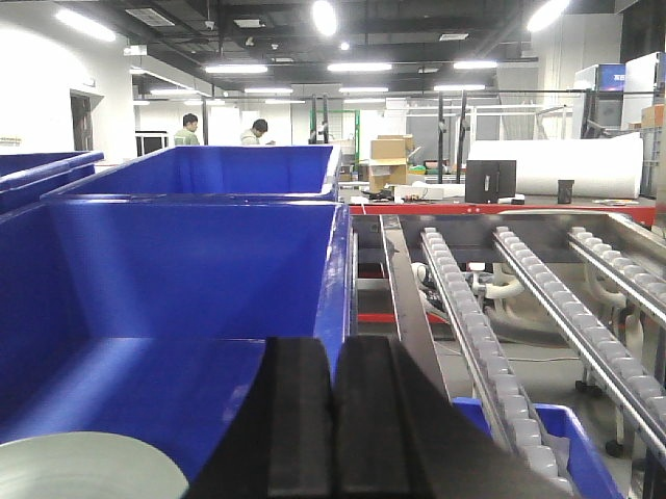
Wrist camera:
depth from camera for the blue bin at [157, 313]
(Unit: millimeters)
The blue bin at [157, 313] sits about 622 millimeters away.
